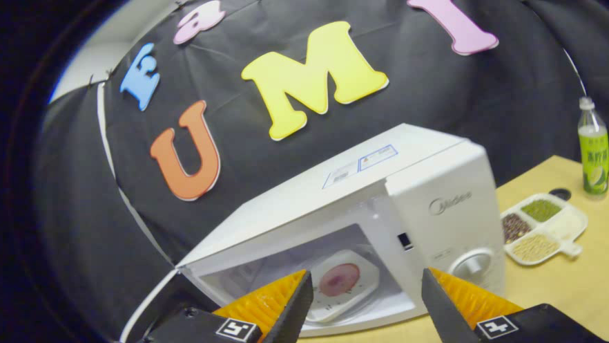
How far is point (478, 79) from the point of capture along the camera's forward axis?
0.390 meters

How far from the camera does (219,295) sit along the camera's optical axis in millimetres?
280

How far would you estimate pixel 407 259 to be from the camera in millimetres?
177

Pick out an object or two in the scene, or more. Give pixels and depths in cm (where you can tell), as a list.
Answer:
- microwave (439, 189): 13.4 cm
- green-labelled bottle (593, 148)
- plate (343, 283): 32.3 cm

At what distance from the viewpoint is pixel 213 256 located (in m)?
0.251

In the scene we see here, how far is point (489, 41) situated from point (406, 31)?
0.253 m

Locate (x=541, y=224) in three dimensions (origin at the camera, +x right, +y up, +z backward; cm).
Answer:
(38.4, -9.4, -18.9)

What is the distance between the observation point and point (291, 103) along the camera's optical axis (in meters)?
0.563

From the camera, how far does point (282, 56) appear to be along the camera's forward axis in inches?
21.42

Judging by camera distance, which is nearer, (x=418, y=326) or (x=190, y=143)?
(x=418, y=326)

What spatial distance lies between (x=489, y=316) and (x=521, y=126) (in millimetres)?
645

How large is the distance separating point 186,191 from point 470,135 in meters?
0.895

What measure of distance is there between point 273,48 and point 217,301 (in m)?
0.695

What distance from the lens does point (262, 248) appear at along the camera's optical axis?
223 millimetres

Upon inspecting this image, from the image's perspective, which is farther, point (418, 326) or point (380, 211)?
point (418, 326)

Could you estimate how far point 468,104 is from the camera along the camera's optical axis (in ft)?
1.369

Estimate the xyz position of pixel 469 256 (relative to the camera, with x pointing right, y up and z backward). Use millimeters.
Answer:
(142, -86, -139)

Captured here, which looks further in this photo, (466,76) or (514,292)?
(466,76)
